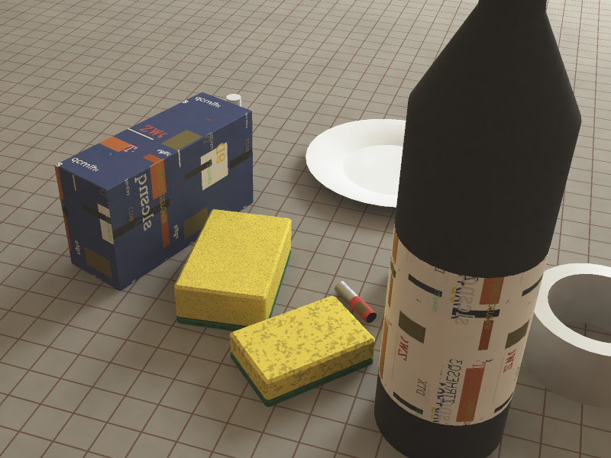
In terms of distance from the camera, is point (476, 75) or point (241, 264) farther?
point (241, 264)

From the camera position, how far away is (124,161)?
2.051 ft

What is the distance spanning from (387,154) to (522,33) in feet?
1.506

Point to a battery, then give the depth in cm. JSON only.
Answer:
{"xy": [355, 302], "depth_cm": 63.0}

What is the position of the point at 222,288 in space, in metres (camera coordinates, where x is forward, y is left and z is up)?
(0.595, 0.061, -0.044)

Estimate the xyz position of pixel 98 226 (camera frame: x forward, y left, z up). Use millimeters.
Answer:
(620, 159, 2)

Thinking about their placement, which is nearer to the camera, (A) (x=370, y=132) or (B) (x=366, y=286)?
(B) (x=366, y=286)

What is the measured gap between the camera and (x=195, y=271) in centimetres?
61.1

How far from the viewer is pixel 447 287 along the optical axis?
17.05 inches

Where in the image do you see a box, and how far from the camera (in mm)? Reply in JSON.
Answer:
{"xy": [155, 187], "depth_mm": 634}

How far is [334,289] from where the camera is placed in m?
0.649

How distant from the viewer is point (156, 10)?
1164 millimetres

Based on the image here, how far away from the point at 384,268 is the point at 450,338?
23.2 centimetres

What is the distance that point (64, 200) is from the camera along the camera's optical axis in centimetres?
63.4

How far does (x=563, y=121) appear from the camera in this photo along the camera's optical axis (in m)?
0.387

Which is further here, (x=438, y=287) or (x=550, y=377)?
(x=550, y=377)

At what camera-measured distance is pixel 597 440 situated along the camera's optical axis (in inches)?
21.09

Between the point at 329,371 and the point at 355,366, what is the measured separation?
23mm

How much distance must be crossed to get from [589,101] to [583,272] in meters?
0.418
